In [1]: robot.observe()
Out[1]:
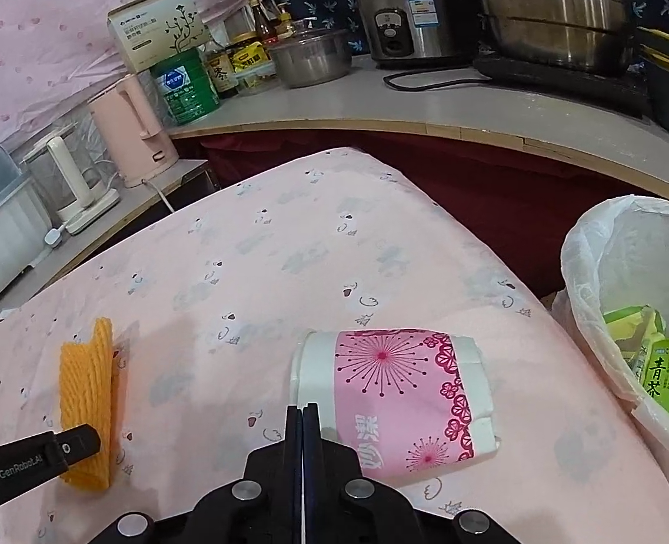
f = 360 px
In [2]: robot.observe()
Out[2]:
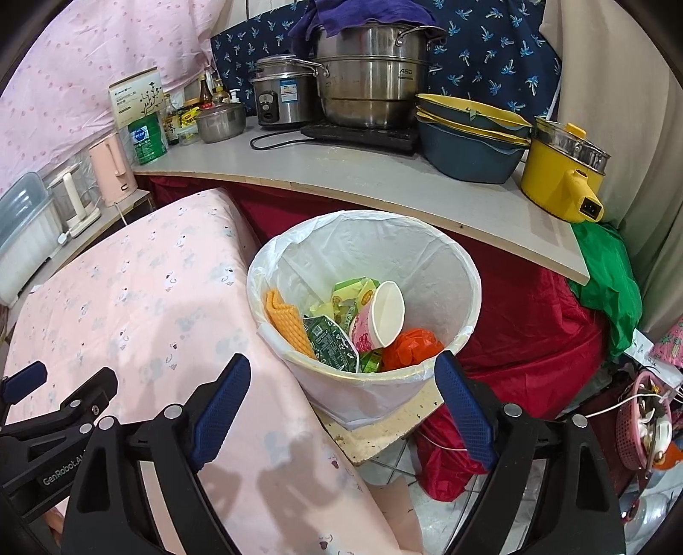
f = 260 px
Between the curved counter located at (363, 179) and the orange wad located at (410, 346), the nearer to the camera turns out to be the orange wad.
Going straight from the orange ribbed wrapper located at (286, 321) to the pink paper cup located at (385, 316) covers 12.2 cm.
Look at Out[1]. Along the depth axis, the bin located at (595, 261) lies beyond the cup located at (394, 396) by 4.6 cm.
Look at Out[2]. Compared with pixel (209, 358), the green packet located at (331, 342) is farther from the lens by 13.2 cm.
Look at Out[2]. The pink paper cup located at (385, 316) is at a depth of 31.4 cm.
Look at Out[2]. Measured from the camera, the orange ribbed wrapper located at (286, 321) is 25.1 cm away.
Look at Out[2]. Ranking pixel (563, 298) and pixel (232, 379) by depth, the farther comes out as pixel (563, 298).
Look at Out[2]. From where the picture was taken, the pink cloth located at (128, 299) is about 28.4 cm away.
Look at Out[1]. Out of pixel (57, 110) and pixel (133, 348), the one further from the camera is pixel (57, 110).
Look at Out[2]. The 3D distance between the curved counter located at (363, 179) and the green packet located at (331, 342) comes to 26.3 cm.
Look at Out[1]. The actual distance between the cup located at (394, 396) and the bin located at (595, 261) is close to 16.1 cm.
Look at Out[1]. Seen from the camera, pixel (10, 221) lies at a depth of 50.6 cm.
